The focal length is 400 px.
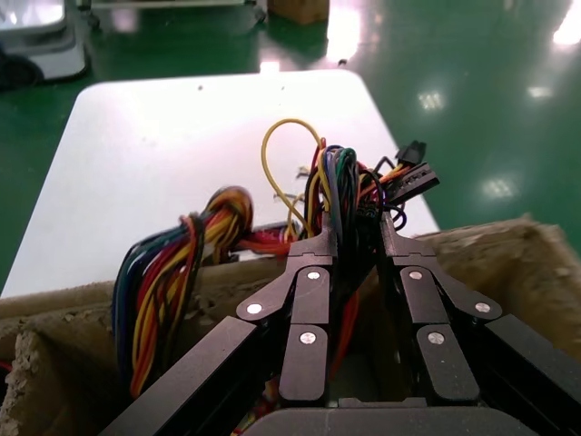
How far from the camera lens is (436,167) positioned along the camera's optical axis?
1721mm

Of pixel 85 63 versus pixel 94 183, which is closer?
pixel 94 183

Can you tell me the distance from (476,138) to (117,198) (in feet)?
5.696

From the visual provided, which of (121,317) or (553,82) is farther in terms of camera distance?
(553,82)

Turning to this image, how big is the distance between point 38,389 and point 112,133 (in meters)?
0.621

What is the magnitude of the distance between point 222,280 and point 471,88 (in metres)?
2.357

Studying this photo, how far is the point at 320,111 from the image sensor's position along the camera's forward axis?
77.5 cm

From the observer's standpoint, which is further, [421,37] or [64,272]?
[421,37]

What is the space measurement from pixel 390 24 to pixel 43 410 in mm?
3035

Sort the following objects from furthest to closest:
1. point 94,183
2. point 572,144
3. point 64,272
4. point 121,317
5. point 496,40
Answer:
point 496,40
point 572,144
point 94,183
point 64,272
point 121,317

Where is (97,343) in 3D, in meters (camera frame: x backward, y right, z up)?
(-0.211, -0.098, -0.064)

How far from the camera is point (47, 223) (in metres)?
0.594

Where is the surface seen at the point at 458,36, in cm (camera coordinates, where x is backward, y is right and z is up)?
(-261.1, 115.5, 124.3)

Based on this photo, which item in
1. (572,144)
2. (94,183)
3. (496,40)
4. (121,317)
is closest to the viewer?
(121,317)

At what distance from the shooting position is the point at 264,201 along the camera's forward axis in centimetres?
61.5

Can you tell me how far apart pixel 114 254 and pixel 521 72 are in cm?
256.9

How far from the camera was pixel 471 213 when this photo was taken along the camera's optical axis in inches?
60.41

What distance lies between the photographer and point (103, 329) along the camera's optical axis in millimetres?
206

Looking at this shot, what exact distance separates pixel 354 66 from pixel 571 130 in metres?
1.227

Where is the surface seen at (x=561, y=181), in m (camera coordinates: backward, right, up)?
(-1.642, 1.205, 0.164)

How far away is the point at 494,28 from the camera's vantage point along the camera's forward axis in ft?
8.883

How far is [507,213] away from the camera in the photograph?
60.47 inches

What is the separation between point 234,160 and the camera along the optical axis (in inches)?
26.79
